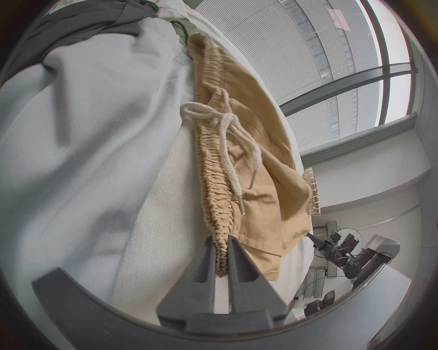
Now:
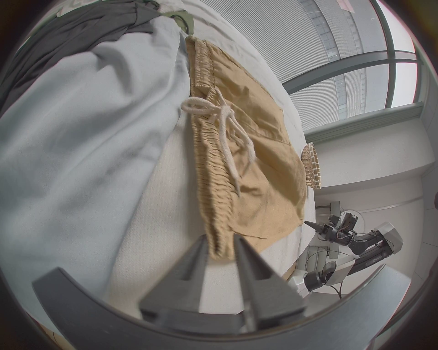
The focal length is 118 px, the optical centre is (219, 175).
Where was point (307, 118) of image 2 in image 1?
[302, 140]
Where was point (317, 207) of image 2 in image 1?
[314, 227]
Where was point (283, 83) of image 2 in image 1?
[279, 106]
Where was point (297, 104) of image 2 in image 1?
[292, 126]
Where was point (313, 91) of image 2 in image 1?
[308, 113]
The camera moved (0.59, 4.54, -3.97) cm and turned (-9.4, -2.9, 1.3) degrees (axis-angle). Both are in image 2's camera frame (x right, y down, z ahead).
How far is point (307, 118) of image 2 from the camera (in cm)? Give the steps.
In image 1: (302, 140)
Lens distortion: too large to triangulate
Estimated depth: about 137.3 cm
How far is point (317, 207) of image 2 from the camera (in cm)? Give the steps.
In image 1: (314, 227)
Lens distortion: too large to triangulate
Estimated depth: about 188.9 cm
